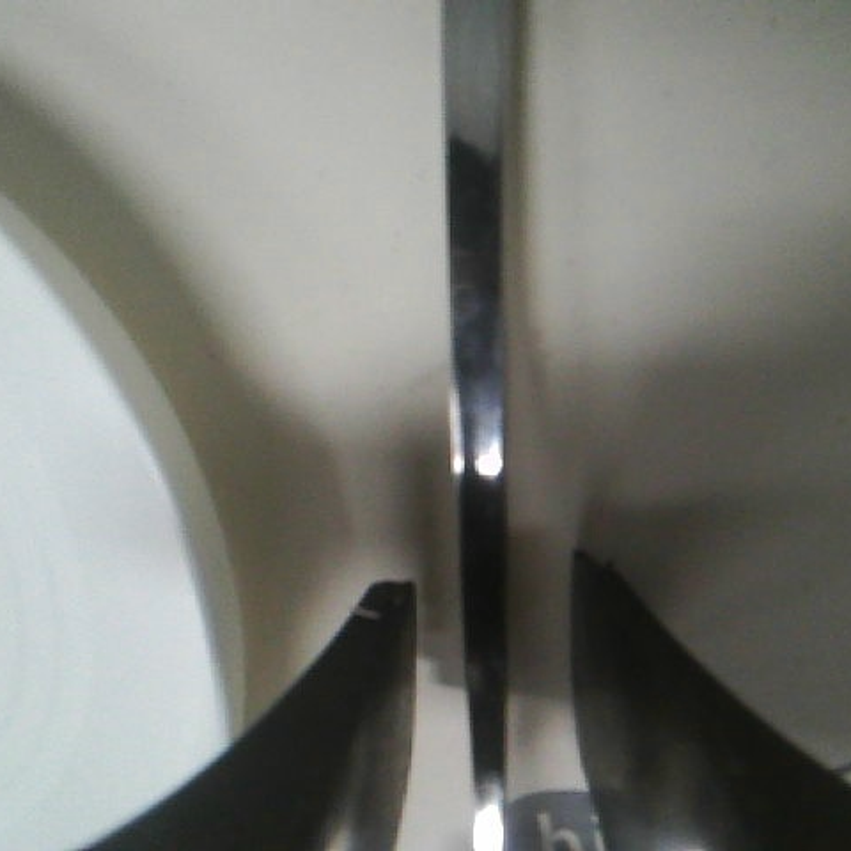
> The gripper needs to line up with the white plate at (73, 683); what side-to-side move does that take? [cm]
Left by 7.2 centimeters
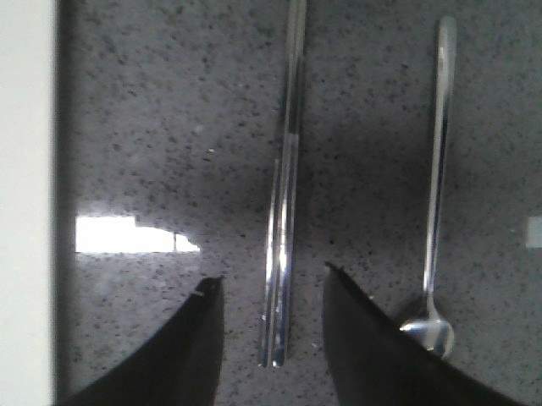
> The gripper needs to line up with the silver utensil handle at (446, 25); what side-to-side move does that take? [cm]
Right by 8.0 centimeters
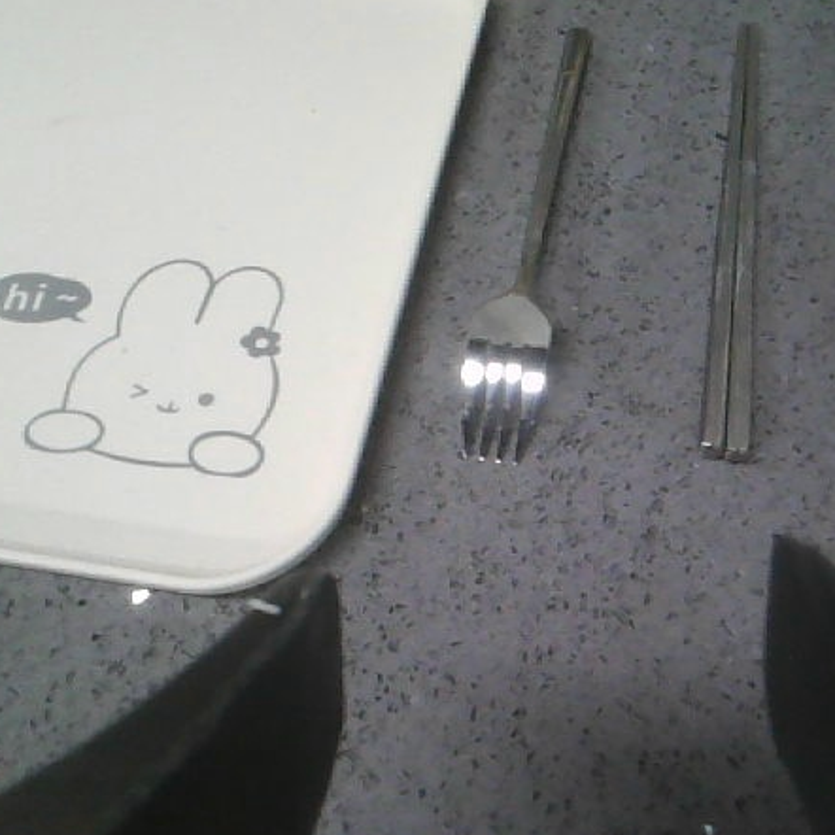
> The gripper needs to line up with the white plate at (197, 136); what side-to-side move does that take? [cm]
Left by 12.5 centimeters
